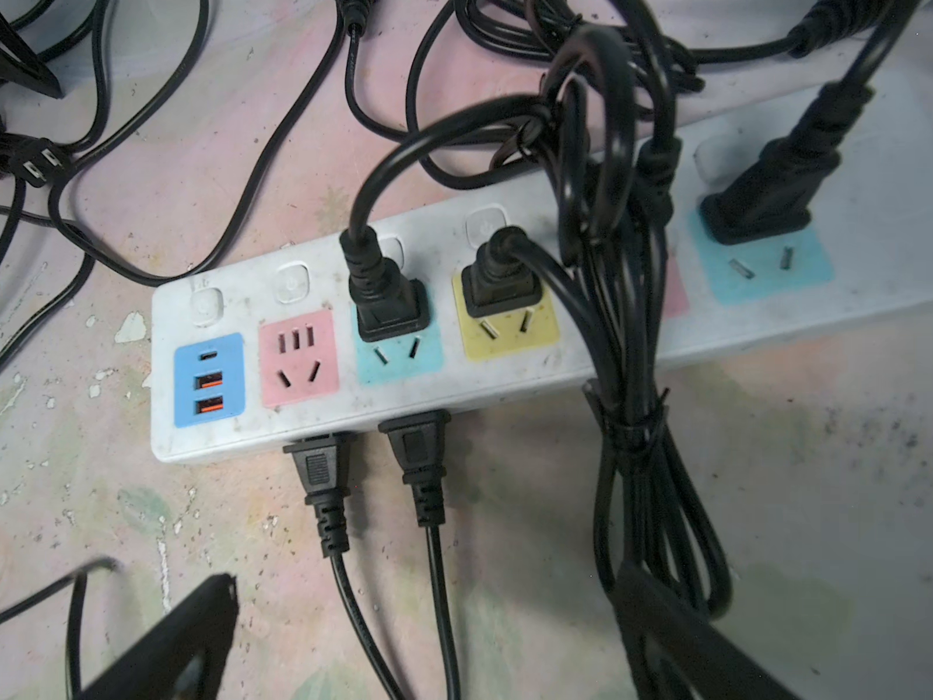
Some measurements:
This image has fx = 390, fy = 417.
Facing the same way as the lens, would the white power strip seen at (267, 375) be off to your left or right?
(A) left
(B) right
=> (A)
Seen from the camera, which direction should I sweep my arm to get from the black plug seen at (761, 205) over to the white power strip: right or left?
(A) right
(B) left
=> (B)
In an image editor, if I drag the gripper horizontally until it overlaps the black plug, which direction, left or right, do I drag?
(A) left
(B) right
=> (B)
